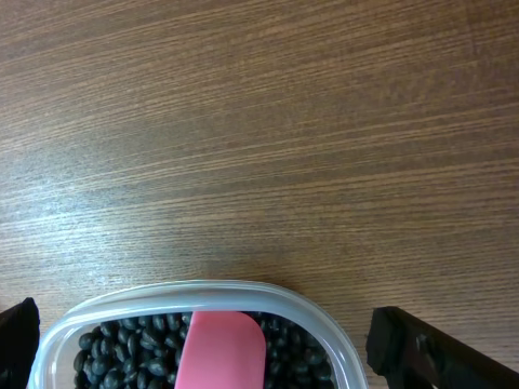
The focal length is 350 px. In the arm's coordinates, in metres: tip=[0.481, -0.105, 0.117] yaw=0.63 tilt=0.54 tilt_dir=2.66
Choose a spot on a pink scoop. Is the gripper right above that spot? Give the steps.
Pink scoop: pixel (224, 352)
Spot straight below the gripper: (245, 281)
Offset right in the image ≈ -0.008 m
Offset up in the image ≈ -0.030 m
Image right, in the arm's axes = (cos(yaw), sin(yaw)) = (cos(0.63), sin(0.63)) = (0.808, 0.589)
Image up, in the arm's axes = (-sin(yaw), cos(yaw)) = (-0.589, 0.808)
Move = offset right × image right + offset up × image up = -0.008 × (0.808, 0.589) + (-0.030) × (-0.589, 0.808) = (0.011, -0.029) m
New position = tip + move = (0.481, -0.105) + (0.011, -0.029) = (0.492, -0.134) m
Distance to move = √(0.011² + (-0.029)²) = 0.031 m
Lined up (within 0.02 m)? 0.031 ≥ 0.02, so no
